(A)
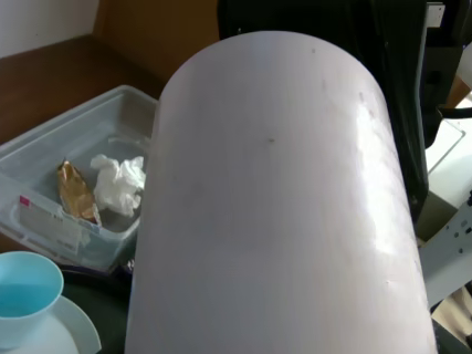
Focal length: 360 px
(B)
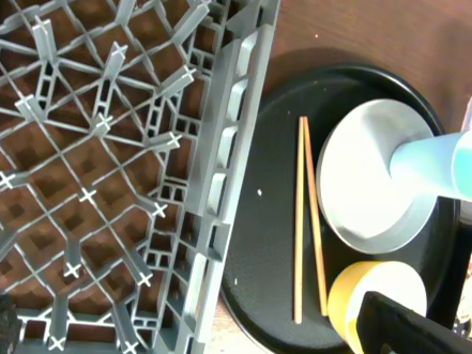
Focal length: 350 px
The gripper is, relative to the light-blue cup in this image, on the left.
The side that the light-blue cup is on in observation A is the left.
